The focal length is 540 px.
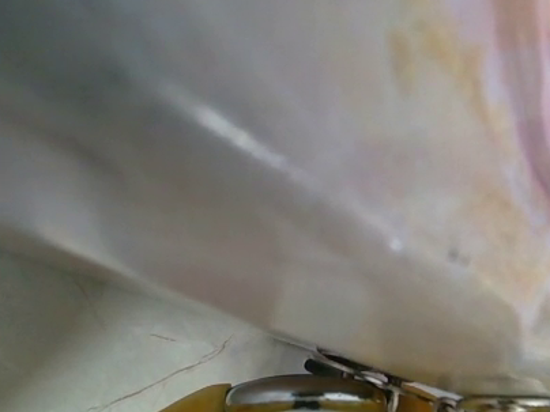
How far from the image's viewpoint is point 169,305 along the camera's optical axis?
12.2cm

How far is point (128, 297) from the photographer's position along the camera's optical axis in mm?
115

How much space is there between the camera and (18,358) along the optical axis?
99mm

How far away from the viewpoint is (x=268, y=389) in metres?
0.080

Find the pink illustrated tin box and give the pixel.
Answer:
(426,159)

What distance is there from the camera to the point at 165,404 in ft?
0.400

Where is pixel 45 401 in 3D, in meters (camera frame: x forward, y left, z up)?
(0.102, 0.043, -0.037)

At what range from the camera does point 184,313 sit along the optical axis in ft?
0.411

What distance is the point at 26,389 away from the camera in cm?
10.0

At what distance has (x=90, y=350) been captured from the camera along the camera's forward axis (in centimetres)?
10.9
